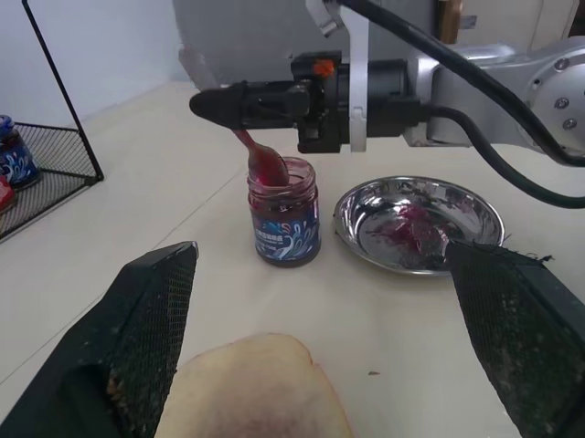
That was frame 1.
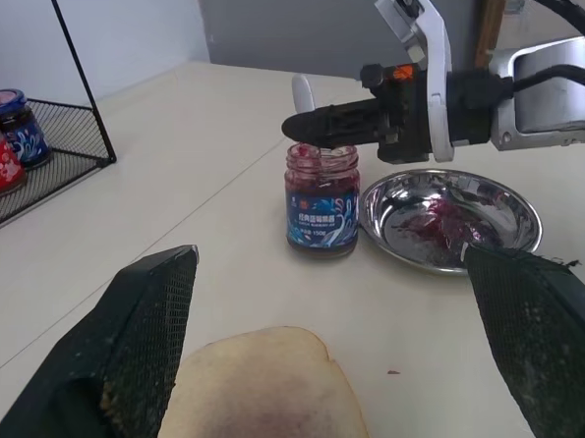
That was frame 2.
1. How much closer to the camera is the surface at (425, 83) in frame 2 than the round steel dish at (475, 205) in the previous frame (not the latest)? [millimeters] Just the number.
90
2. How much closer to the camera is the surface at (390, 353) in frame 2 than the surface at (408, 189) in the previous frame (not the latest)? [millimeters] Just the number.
121
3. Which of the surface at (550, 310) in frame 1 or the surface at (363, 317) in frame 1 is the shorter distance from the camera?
surface at (550, 310) in frame 1
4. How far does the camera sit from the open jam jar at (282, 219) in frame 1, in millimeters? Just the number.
276
